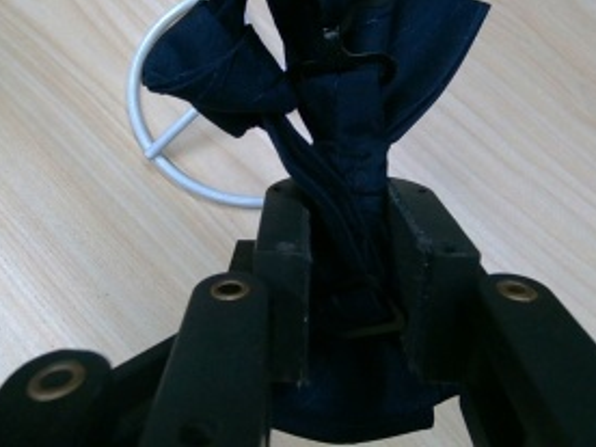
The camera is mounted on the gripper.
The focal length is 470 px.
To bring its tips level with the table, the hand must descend 12 cm.
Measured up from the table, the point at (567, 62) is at 0 cm.
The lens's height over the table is 23 cm.
